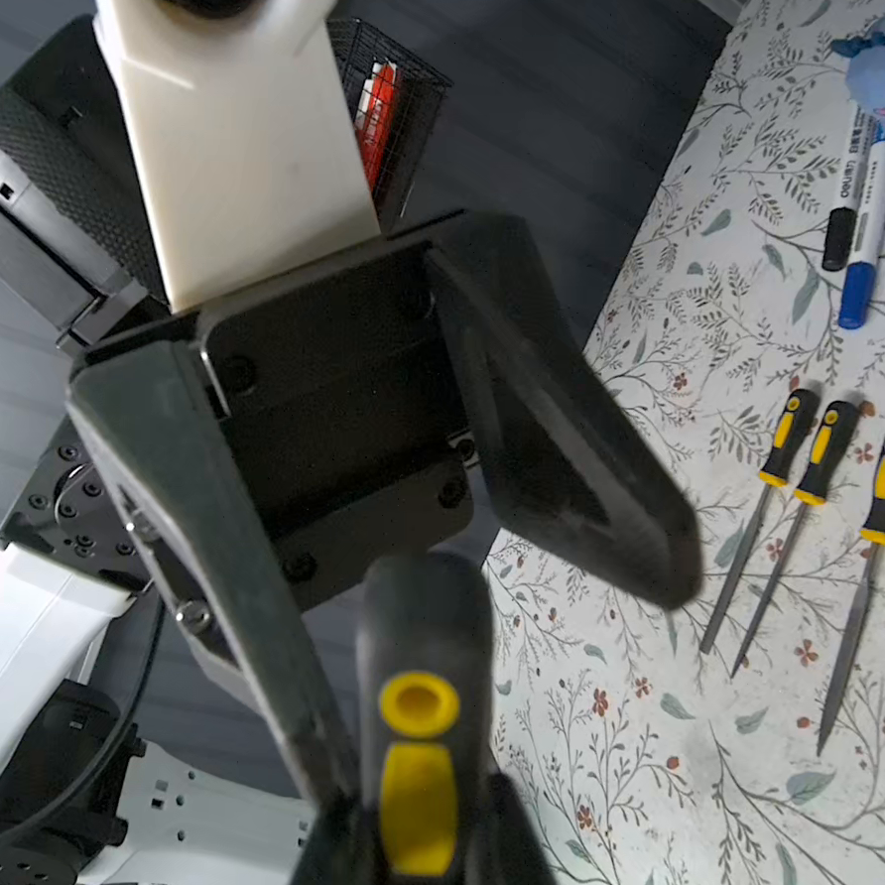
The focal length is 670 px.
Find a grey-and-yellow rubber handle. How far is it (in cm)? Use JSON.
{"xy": [422, 829], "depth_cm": 7.7}
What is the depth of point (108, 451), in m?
0.111
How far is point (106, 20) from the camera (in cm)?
11.6
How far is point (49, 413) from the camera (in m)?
0.614
